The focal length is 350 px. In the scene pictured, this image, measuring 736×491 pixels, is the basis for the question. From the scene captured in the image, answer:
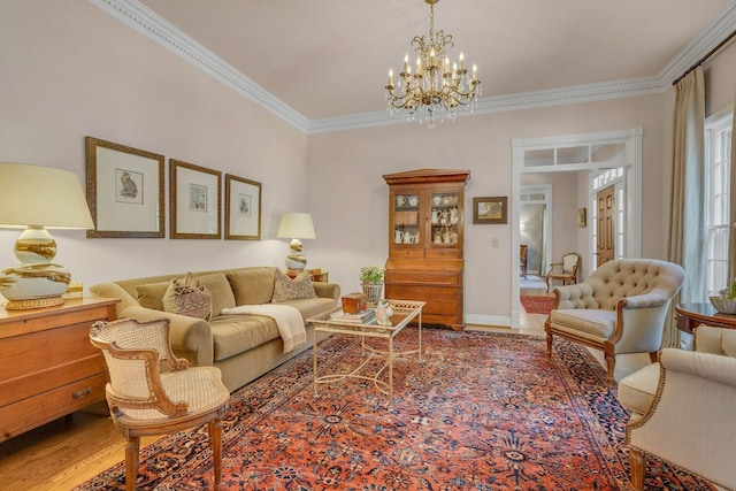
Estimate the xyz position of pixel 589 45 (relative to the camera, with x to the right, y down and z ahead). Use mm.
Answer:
(2078, -1879, 3258)

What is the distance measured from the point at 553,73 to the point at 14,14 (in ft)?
14.8

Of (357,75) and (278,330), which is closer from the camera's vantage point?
(278,330)

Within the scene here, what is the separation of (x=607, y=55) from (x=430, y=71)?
2.18m

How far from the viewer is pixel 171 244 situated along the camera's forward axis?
312cm

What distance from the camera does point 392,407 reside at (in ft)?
7.52

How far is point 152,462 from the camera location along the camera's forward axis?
1.70 m

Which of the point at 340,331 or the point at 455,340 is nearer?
the point at 340,331

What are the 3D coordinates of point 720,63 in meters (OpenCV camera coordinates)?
(3.09, -1.59, 3.04)

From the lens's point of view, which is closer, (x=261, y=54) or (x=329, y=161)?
(x=261, y=54)

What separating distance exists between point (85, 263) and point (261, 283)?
1.49 metres

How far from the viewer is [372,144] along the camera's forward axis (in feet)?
16.5

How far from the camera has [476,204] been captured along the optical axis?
459cm

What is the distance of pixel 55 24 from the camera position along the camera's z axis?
7.43 ft

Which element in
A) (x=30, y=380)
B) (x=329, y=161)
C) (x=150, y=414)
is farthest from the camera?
(x=329, y=161)

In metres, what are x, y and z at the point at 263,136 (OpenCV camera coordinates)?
(-1.30, -1.37, 4.34)

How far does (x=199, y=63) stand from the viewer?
335 centimetres

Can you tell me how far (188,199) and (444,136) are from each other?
327 centimetres

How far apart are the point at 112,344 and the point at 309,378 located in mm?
1634

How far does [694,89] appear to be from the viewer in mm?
3307

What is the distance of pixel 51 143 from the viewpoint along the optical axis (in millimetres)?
2252

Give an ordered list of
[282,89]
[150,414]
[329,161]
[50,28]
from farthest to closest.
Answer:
[329,161]
[282,89]
[50,28]
[150,414]

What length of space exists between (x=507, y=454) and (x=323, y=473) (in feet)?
3.10
